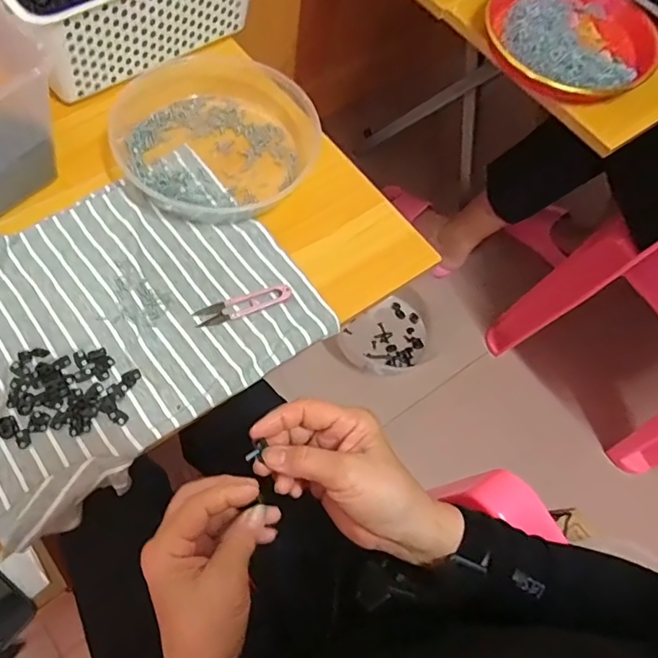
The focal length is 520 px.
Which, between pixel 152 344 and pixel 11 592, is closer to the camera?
pixel 152 344

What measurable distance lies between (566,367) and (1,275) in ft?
3.368

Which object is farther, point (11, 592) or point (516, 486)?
point (11, 592)

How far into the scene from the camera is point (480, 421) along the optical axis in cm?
117.3

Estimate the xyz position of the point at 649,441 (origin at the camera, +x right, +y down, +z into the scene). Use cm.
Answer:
(58.5, 22.3, 110.8)

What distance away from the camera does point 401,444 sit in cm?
118.3

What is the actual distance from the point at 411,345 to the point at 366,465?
0.818 metres

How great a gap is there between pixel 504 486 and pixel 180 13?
0.626 meters

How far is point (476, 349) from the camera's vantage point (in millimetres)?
1180

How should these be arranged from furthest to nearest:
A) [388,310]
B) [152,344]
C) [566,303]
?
[388,310], [566,303], [152,344]

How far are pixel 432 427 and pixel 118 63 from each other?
2.957ft

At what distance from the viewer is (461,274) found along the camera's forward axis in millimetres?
1194

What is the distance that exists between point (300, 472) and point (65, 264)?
1.136ft

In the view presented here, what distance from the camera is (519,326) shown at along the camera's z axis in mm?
1136

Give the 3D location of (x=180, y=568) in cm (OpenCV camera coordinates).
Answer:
(-9.0, 14.6, 29.3)

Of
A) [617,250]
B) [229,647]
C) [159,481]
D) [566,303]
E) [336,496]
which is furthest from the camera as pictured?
[566,303]

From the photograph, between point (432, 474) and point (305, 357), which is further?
point (432, 474)

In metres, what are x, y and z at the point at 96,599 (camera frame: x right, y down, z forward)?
(-0.228, 0.269, 0.460)

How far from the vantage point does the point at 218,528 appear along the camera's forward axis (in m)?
0.347

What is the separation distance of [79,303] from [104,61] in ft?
0.984

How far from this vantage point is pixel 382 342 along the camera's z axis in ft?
3.728

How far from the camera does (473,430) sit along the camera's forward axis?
46.20 inches

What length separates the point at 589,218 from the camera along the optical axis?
1.253 m
